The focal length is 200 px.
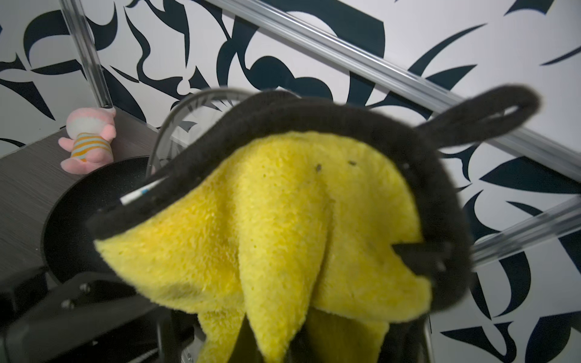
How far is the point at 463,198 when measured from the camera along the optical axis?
0.468m

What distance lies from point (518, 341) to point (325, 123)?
652mm

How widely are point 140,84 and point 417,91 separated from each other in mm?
716

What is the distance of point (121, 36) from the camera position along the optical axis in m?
0.532

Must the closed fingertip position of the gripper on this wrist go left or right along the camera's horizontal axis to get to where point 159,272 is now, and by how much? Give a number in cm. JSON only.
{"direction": "left", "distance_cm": 4.5}

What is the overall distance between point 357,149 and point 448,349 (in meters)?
0.718

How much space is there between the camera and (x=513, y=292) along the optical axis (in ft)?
1.460

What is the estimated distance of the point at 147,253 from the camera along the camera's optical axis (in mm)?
67

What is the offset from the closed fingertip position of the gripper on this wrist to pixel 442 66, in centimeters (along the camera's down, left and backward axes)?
(-23.7, -27.3, -25.0)

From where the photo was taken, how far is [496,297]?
46.6 cm

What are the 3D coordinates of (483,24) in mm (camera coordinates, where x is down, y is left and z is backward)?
(-220, -303, -301)

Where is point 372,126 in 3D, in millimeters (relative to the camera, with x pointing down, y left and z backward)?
(-16, -28, -60)

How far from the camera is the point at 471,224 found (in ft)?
1.631

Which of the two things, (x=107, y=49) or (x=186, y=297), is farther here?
(x=107, y=49)

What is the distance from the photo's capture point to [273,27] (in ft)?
1.268

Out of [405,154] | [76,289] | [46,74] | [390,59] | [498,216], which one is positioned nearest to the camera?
[405,154]

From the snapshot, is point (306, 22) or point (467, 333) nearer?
point (306, 22)

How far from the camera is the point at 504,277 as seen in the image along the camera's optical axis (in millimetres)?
469

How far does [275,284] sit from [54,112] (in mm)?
840

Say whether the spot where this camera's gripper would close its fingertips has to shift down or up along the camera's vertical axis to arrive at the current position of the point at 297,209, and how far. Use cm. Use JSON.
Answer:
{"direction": "up", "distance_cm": 4.3}

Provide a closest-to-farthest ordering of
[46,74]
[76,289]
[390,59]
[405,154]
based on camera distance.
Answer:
1. [405,154]
2. [76,289]
3. [390,59]
4. [46,74]

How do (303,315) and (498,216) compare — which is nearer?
(303,315)

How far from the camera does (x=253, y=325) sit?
65 mm

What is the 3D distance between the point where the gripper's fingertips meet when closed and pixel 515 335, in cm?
61.7

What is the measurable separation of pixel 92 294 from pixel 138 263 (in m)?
0.119

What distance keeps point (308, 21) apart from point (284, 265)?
441mm

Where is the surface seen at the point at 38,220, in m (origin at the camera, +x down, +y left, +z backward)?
(0.074, 0.517, -0.434)
